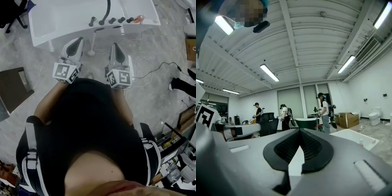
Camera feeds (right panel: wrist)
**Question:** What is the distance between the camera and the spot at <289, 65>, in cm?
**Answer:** around 212.1 centimeters

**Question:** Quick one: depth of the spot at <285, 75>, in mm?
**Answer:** around 2731 millimeters

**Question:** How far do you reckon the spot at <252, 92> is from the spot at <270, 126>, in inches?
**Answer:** around 150.3 inches

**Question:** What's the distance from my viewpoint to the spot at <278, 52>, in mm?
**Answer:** around 1475 millimeters

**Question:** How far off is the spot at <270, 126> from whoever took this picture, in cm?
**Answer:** around 108.5 centimeters

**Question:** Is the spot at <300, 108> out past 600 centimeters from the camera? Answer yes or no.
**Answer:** no

